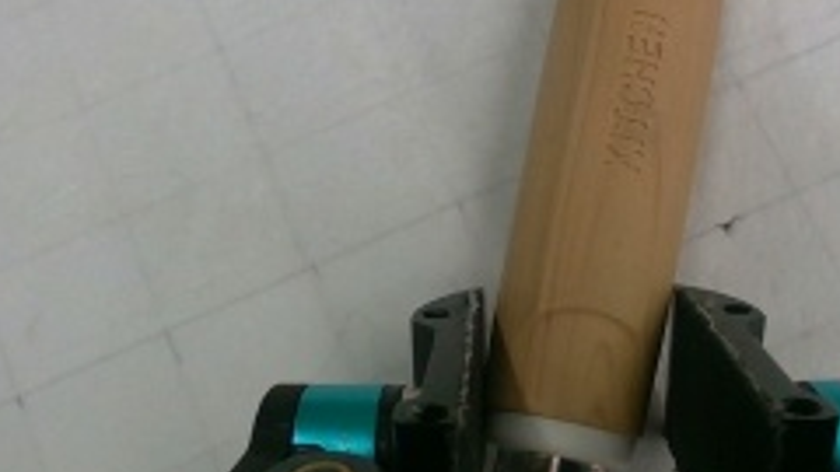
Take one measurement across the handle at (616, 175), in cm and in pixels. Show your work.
Real span ~ 2.1 cm
Edges: (525, 157), (690, 190)
Span in pixels = sqrt((690 - 525)**2 + (190 - 157)**2) = 168 px
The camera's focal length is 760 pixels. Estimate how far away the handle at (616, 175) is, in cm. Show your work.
Depth = focal length * real span / span in pixels = 760 * 2.1 / 168 = 9.5 cm
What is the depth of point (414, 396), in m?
0.071
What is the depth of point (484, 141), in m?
0.116
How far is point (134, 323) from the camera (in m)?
0.114
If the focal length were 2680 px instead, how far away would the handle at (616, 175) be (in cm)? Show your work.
Depth = focal length * real span / span in pixels = 2680 * 2.1 / 168 = 33.5 cm
